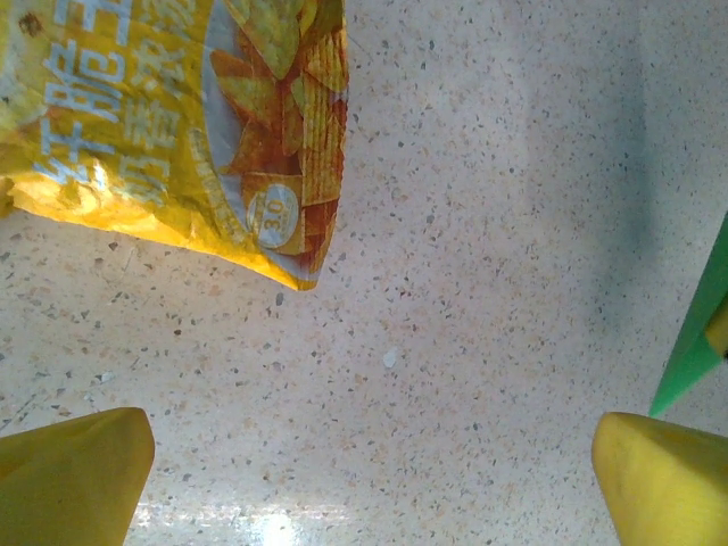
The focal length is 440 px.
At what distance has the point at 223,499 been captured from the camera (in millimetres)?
179

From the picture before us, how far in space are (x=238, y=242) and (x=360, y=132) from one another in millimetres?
89

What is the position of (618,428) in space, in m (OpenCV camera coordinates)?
(0.049, 0.030, 0.084)

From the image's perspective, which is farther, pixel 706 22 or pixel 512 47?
pixel 706 22

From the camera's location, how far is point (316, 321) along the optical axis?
0.194m

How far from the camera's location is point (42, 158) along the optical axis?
0.104 metres

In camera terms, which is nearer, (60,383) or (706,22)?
(60,383)

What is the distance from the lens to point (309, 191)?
6.25 inches

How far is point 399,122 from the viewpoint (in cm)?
20.8

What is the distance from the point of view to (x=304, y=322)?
191mm

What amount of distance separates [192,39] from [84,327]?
102 millimetres

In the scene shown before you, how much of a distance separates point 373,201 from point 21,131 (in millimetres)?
132

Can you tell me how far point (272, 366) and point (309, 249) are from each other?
0.057 meters

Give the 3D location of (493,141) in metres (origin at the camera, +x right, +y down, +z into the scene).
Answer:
(0.069, -0.070, 0.237)

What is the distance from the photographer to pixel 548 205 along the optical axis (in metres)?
0.262

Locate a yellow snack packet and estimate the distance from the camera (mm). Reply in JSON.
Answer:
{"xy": [171, 114], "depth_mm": 115}

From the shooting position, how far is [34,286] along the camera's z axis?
5.66 inches

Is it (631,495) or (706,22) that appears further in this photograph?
(706,22)
